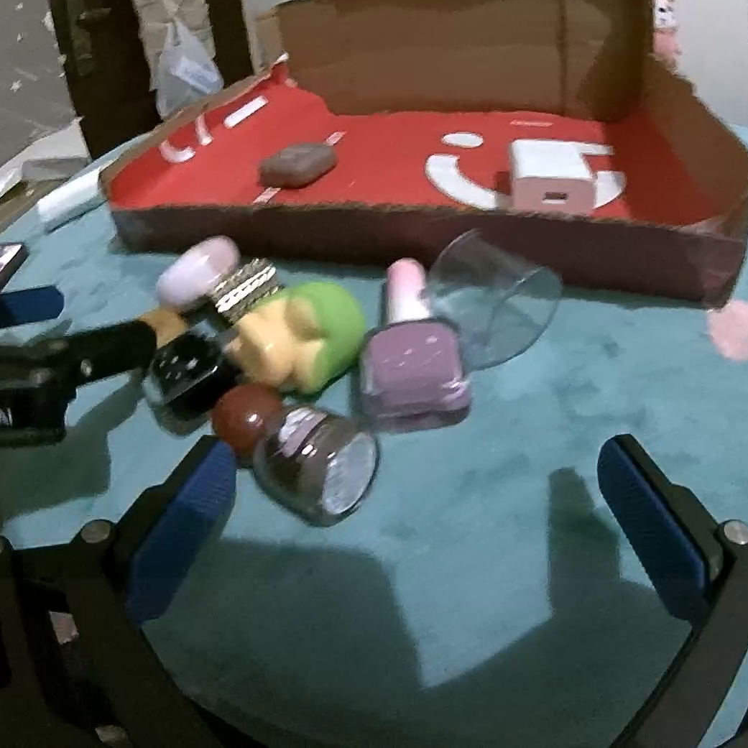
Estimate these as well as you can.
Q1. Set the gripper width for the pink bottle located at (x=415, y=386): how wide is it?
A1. 1.3 inches

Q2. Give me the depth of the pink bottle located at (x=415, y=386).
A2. 5.5 inches

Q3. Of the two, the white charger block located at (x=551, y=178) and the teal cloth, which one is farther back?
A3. The white charger block

